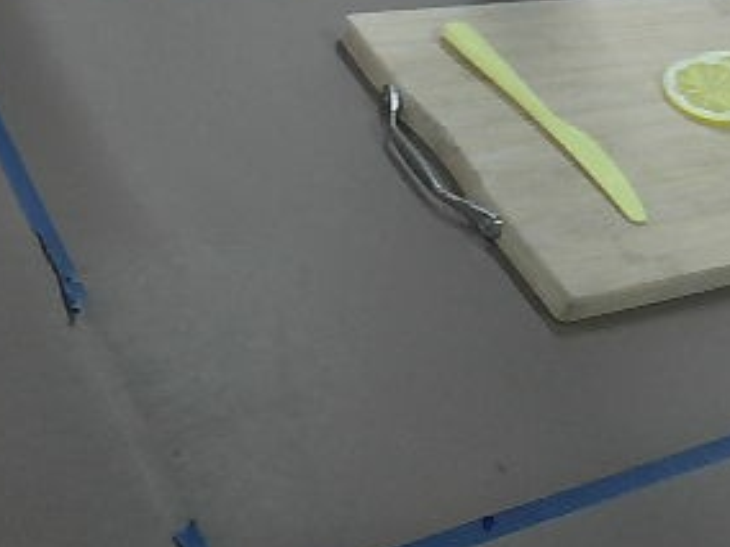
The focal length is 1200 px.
Q: Find the depth of the spot at pixel (633, 96). Roughly is fine.
A: It's 70 cm away.
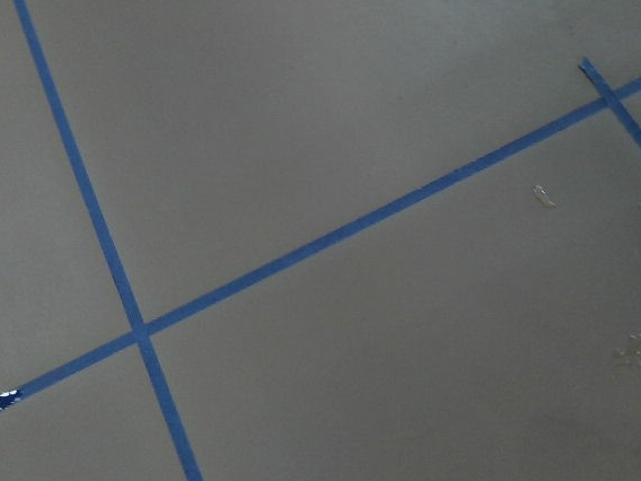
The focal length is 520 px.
Q: Find the depth of the spot at pixel (7, 400). Roughly is fine.
A: It's 39 cm away.
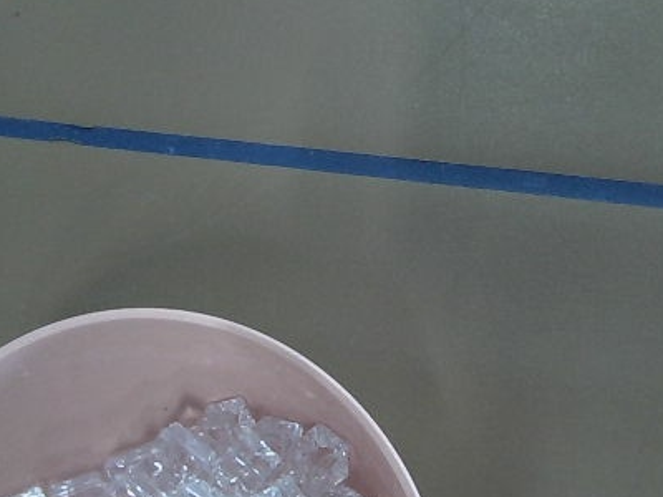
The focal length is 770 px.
Q: Find the depth of the spot at pixel (574, 441). Roughly is fine.
A: It's 31 cm away.
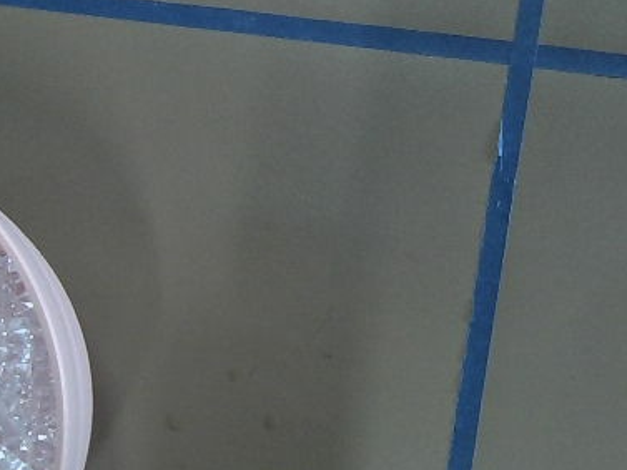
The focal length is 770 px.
Q: Find the depth of the spot at pixel (9, 168). Roughly is fine.
A: It's 35 cm away.
